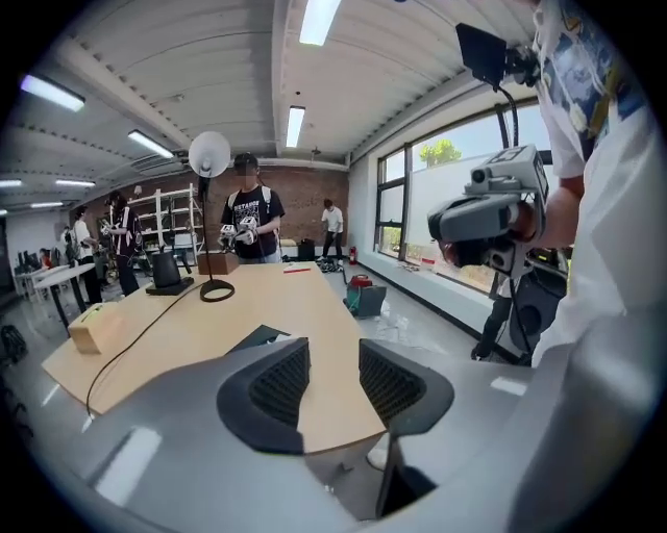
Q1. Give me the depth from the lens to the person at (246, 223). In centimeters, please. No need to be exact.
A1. 95

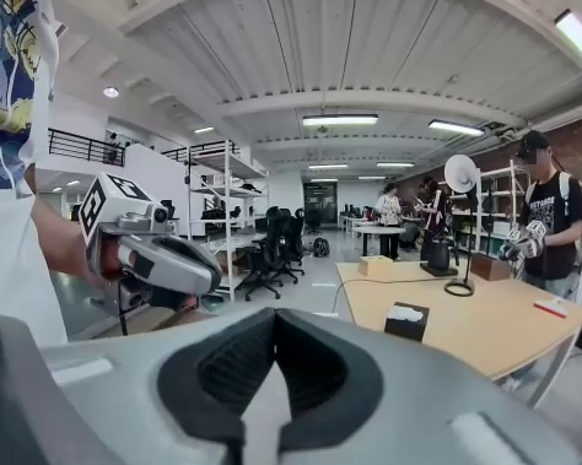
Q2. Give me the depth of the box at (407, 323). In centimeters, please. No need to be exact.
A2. 45

